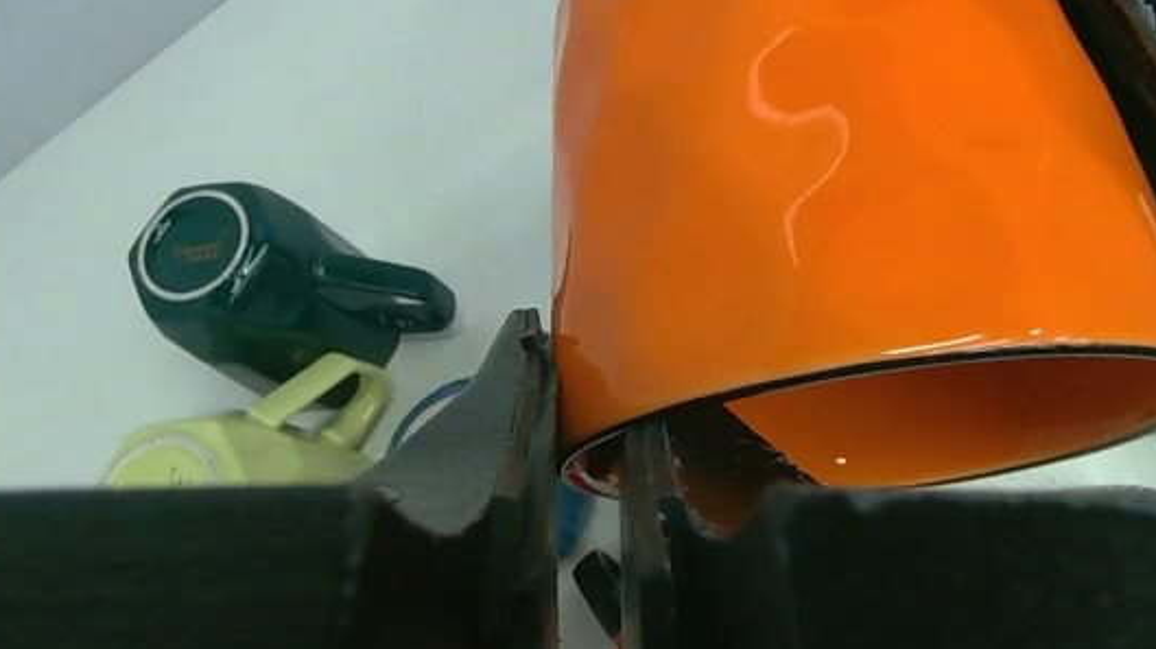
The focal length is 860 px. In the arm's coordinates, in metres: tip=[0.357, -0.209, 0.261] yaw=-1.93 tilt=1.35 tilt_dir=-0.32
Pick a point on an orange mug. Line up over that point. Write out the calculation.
Orange mug: at (859, 217)
Where the gripper would land: (596, 334)
Error right in the image: about 0.039 m
Error up in the image: about -0.006 m (as if seen from straight overhead; perspective puts the point's pixel above the landing spot)
Image right, in the arm's axes = (cos(yaw), sin(yaw)) = (cos(-1.93), sin(-1.93)) = (-0.352, -0.936)
Image up, in the arm's axes = (-sin(yaw), cos(yaw)) = (0.936, -0.352)
Move = error right * image right + error up * image up = 0.039 * (-0.352, -0.936) + (-0.006) * (0.936, -0.352) = (-0.019, -0.034) m
Target = tip + move = (0.357, -0.209) + (-0.019, -0.034) = (0.338, -0.243) m
Length of the move = sqrt((-0.019)^2 + (-0.034)^2) = 0.039 m
Already lined up (within 0.02 m)? 0.039 >= 0.02, so no
